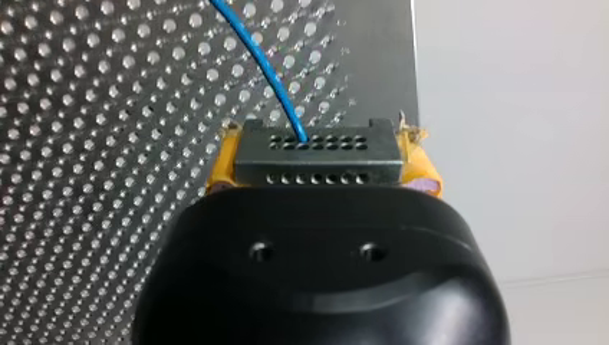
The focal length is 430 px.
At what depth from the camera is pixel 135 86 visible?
34.1 cm

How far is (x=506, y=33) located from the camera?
0.366 metres

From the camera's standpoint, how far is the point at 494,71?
38.5cm

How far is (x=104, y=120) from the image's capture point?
0.358 metres

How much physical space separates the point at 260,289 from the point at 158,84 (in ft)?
0.995

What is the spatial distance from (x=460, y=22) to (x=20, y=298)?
20.30 inches

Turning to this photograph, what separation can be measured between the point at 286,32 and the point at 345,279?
27.4 cm

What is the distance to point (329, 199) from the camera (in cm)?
8.9

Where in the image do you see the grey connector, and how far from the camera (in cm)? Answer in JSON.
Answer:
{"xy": [316, 154], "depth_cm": 12.3}

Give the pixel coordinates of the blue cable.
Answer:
[266, 65]

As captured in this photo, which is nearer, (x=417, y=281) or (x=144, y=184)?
(x=417, y=281)

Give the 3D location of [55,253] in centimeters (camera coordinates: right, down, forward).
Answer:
(-24.6, 7.6, 42.8)

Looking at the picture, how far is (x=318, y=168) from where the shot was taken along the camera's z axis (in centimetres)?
12.1

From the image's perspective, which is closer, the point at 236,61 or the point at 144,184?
the point at 236,61

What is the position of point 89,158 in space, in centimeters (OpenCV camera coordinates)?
(-18.4, -1.6, 37.2)

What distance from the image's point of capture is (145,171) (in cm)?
37.7

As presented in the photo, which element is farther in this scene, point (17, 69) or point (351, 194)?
point (17, 69)

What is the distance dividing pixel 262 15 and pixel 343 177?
0.224 m

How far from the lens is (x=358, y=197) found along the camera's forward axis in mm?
89
